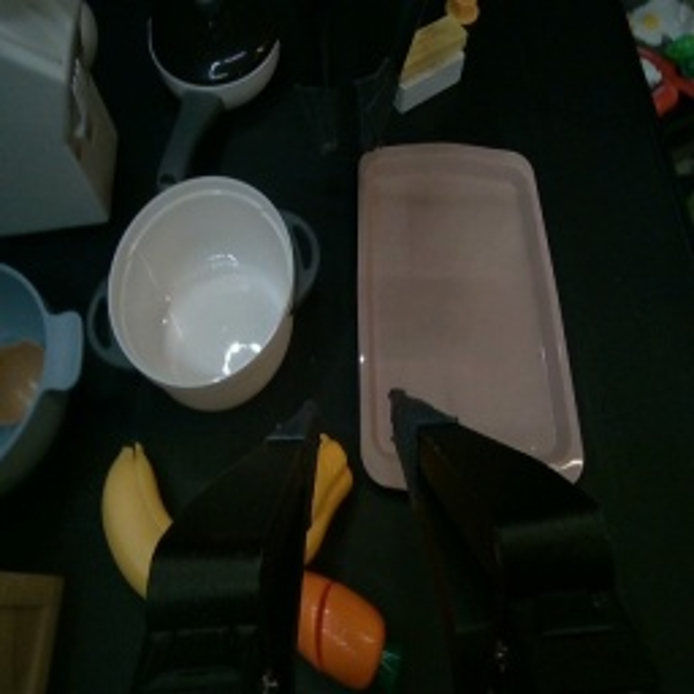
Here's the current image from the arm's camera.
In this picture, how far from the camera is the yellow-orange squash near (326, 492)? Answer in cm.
25.1 centimetres.
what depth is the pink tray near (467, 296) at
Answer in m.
0.335 metres.
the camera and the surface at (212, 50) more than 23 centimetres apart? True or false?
True.
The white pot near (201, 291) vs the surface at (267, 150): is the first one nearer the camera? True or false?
True.
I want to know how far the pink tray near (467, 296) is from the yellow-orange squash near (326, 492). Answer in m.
0.166 metres.
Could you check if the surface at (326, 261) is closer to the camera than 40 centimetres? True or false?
True.
